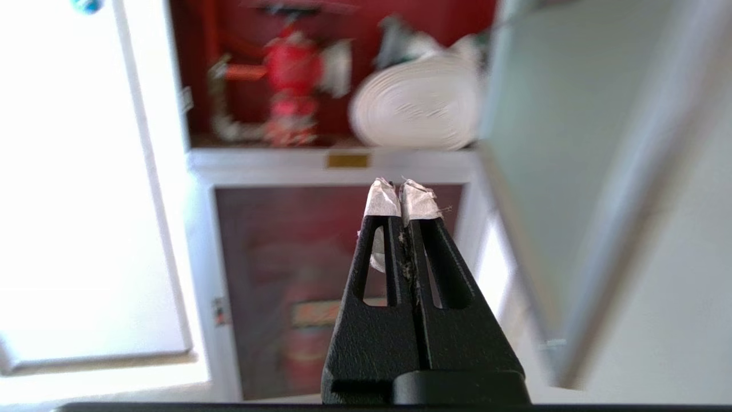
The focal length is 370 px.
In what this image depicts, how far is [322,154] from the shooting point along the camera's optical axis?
74.6 cm

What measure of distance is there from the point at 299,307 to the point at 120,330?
66.5 cm

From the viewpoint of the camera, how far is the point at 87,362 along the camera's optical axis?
118.5 centimetres

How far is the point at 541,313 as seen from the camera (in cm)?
35.1

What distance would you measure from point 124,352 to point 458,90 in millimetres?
1298

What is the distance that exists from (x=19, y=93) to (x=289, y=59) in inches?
25.32

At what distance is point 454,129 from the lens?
31.15 inches

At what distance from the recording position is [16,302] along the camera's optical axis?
3.460 feet

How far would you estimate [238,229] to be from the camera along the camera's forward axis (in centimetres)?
79.8

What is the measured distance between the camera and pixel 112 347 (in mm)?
1181

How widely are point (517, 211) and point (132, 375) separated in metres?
1.33

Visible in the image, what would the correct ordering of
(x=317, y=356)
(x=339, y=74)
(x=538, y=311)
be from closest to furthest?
(x=538, y=311) → (x=339, y=74) → (x=317, y=356)

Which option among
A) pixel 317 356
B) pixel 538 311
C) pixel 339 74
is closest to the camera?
pixel 538 311

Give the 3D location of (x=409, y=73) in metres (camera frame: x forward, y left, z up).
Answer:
(0.745, -0.082, 0.267)

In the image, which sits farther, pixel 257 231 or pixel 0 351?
pixel 0 351

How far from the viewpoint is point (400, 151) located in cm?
77.0

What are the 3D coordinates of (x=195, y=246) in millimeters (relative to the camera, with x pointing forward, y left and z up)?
(801, 377, -88)

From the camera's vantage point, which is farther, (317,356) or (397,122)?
(317,356)

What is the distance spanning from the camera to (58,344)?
1.15 metres

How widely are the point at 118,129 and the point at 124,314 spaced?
23.44 inches

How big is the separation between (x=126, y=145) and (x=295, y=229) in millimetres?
484

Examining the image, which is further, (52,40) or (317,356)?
(317,356)

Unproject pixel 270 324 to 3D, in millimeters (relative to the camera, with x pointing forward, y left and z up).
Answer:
(943, 252, -303)
